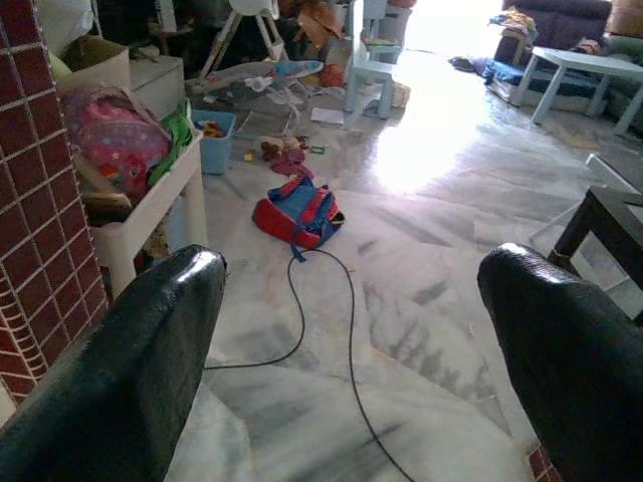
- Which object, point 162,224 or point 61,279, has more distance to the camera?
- Point 162,224, it's more distant.
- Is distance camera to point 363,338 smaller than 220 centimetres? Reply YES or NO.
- YES
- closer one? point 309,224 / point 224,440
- Point 224,440, it seems.
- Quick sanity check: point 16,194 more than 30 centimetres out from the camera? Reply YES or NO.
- YES
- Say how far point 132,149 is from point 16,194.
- Around 36.0 centimetres.
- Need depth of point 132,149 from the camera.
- Point 132,149 sits about 75.9 centimetres away.
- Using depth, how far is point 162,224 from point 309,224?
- Roughly 51.8 centimetres.
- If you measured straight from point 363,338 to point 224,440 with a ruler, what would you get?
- Around 40.7 centimetres, point to point.
